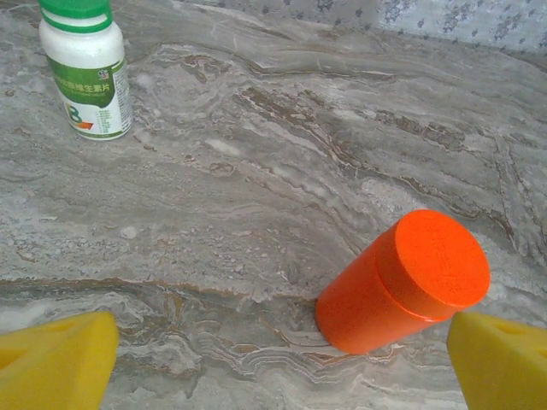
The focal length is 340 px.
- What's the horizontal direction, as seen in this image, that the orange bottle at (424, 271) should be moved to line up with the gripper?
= left
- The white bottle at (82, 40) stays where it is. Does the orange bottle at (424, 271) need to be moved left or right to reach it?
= left
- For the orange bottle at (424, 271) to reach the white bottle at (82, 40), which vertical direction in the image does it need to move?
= up
